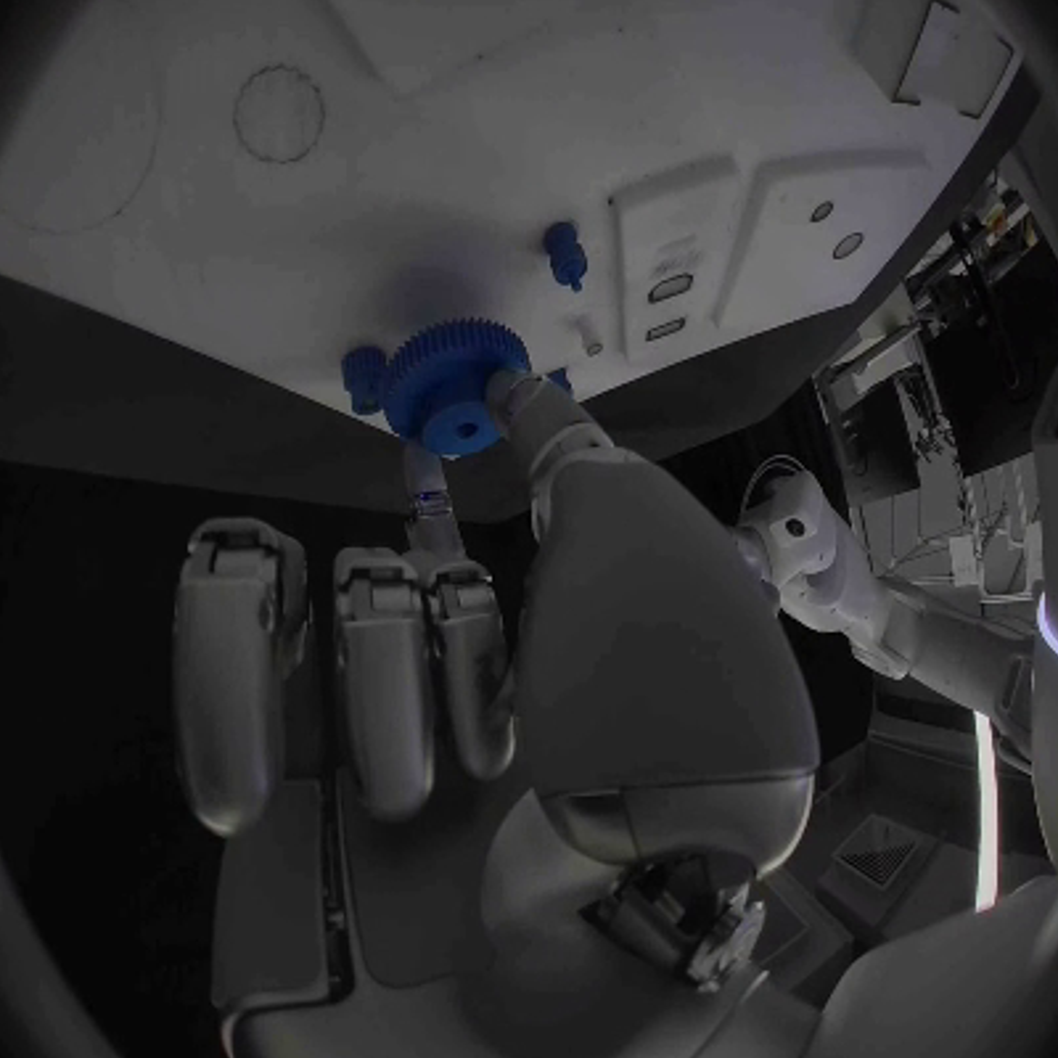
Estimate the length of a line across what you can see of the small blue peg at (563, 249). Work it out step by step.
Actual size ≈ 2.3 cm
Endpoints: (556, 224), (576, 292)
Size in pixels = √((576 − 556)² + (292 − 224)²) = 71 px
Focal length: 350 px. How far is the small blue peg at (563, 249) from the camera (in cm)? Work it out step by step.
Distance from the camera = focal length × actual size / size in pixels = 350 × 2.3 / 71 = 11.3 cm
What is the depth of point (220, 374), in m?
0.124
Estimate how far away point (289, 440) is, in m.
0.197
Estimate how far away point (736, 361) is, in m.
0.283
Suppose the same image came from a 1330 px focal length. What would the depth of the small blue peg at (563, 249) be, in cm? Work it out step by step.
Distance from the camera = focal length × actual size / size in pixels = 1330 × 2.3 / 71 = 43.1 cm
